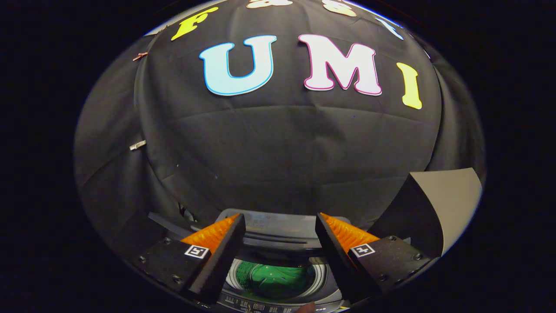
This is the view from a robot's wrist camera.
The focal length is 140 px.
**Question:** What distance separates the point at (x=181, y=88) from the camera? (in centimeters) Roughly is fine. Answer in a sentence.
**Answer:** Relative to the camera, the point at (x=181, y=88) sits at a depth of 42 cm.

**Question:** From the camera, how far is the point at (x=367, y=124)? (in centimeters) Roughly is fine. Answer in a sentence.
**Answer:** Seen from the camera, the point at (x=367, y=124) lies at a depth of 48 cm.

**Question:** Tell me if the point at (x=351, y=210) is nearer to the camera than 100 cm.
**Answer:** Yes.

